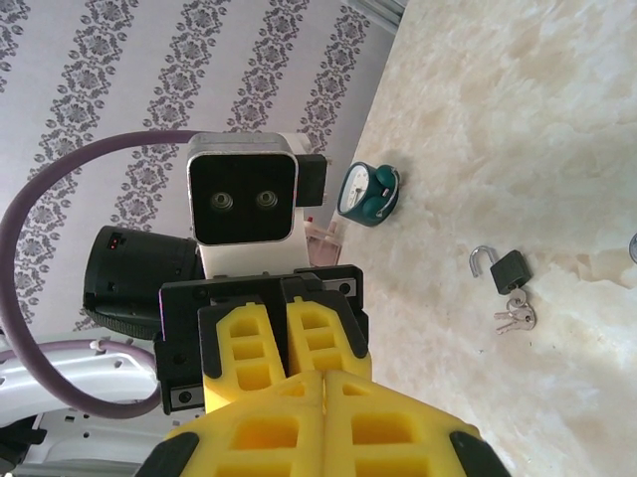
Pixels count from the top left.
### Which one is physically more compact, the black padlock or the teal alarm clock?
black padlock

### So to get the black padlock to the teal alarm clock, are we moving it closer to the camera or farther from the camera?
farther

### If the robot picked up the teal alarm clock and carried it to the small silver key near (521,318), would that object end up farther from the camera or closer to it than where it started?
closer

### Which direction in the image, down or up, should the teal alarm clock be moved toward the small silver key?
down

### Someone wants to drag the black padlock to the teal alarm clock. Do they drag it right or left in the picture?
left

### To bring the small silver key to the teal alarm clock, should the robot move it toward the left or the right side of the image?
left

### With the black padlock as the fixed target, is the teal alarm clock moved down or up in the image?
down

